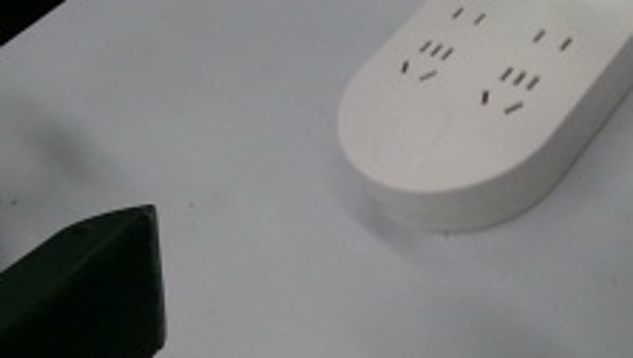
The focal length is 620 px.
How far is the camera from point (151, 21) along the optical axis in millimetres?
452

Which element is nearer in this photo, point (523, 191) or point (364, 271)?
point (523, 191)

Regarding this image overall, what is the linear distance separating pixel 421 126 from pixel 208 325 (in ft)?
0.401

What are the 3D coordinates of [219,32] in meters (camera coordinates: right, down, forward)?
(-0.060, -0.094, 0.407)

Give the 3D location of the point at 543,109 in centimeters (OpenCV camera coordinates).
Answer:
(8.6, -2.6, 22.5)

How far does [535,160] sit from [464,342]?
0.232 feet

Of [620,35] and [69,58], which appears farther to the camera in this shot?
[69,58]

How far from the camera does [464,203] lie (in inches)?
8.87

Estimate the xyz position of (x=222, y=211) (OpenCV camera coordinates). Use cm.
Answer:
(-4.4, 1.6, 30.6)

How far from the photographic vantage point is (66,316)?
0.074 metres

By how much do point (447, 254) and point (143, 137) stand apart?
20.5 cm

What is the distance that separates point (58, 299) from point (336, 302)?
0.183 metres

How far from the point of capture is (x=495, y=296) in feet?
0.725

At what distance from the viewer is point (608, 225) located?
0.718 feet

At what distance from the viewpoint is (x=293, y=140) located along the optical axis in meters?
0.317

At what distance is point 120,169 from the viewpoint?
36.0cm

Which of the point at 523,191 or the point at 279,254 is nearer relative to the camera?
the point at 523,191

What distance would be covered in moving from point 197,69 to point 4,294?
330 mm

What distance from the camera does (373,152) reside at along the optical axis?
0.810 feet

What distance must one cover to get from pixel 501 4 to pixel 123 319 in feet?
0.774

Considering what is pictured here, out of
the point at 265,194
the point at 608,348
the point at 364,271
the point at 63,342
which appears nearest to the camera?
the point at 63,342

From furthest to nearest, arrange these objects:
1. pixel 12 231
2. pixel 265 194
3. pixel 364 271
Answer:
pixel 12 231
pixel 265 194
pixel 364 271

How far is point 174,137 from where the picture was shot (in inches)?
14.08
